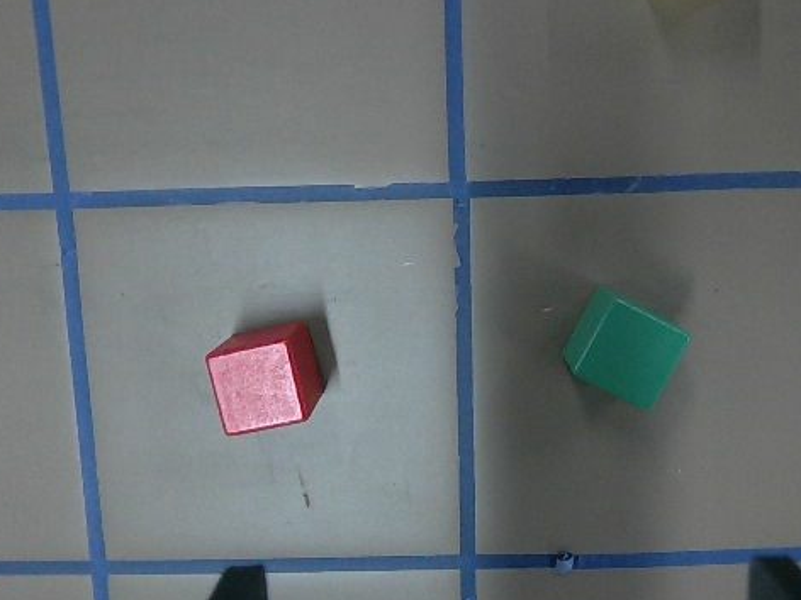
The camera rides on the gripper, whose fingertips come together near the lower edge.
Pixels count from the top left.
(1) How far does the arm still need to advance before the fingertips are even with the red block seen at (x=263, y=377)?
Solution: About 27.7 centimetres, forward only.
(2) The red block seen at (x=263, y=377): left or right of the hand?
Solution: For the red block seen at (x=263, y=377), it's left.
